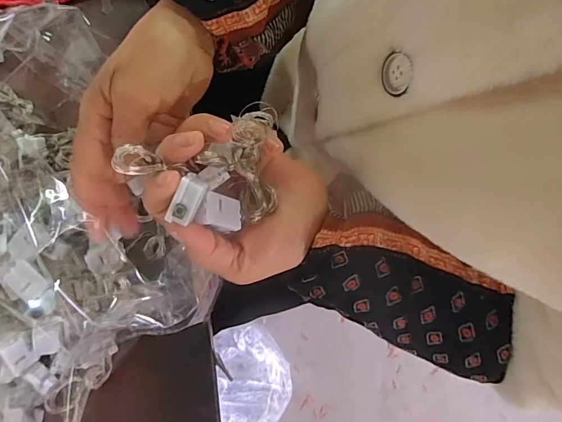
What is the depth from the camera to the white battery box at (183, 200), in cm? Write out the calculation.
Edge pixels: (197, 174), (175, 224)
True span across the view ≈ 3.0 cm
Span in pixels = √((197 − 175)² + (224 − 174)²) = 55 px
Focal length ≈ 410 px
Distance from the camera = focal length × true span / span in pixels = 410 × 3.0 / 55 = 22.4 cm
